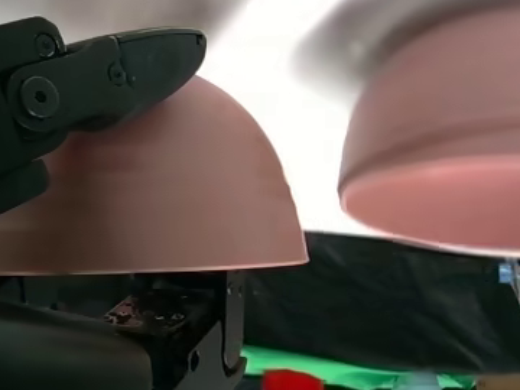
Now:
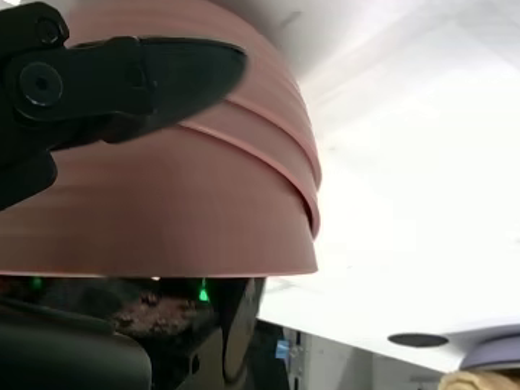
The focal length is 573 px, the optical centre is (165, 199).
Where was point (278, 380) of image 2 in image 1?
[508, 304]
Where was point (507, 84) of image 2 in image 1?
out of view
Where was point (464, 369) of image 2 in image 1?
out of view
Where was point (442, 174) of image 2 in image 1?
out of view
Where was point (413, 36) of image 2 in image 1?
out of view
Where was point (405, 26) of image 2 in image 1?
out of view
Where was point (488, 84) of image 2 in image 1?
out of view
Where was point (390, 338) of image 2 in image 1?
out of view
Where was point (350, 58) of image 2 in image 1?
out of view
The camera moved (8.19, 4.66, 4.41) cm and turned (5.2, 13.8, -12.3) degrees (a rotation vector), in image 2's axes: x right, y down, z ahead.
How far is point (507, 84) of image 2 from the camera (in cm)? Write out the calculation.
Same point in image 1: out of view, so can't triangulate
Depth by eye ~ 23.2 cm
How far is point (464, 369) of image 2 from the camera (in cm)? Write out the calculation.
Same point in image 1: out of view, so can't triangulate
Depth by eye ~ 54.3 cm
